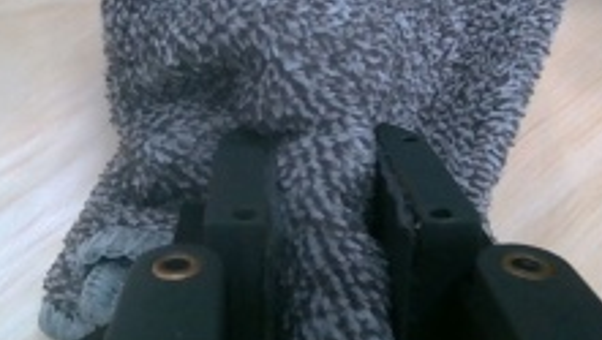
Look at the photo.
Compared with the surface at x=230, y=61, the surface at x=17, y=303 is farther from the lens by 1.2 inches.
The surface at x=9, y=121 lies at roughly 4.8 inches from the camera.
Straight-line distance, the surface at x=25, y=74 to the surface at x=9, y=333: 2.1 inches.
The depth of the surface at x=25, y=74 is 4.9 inches.
